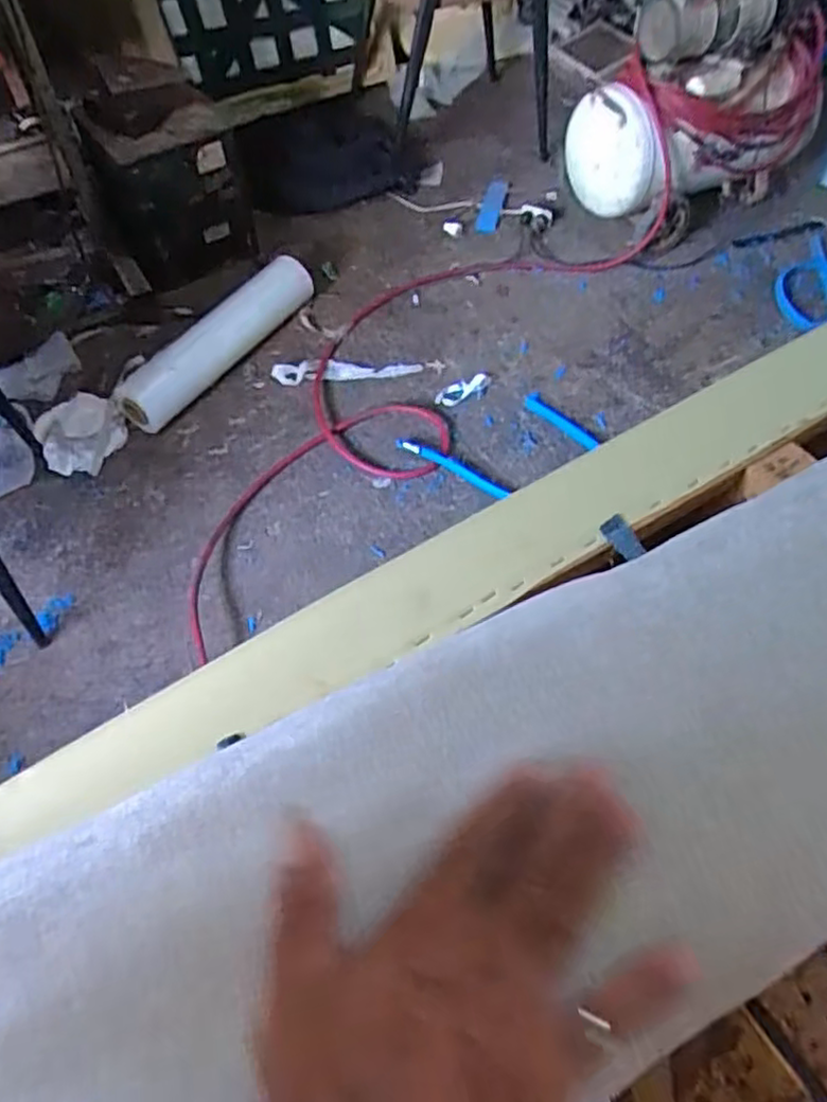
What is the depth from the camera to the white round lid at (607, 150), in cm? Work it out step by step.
Edge pixels: (613, 83), (613, 219)
Physical size across the view: about 30.0 cm
Apparent size = 219 - 83 = 136 px
Focal length: about 730 px
Depth = focal length * physical size / apparent size = 730 * 30.0 / 136 = 161.0 cm
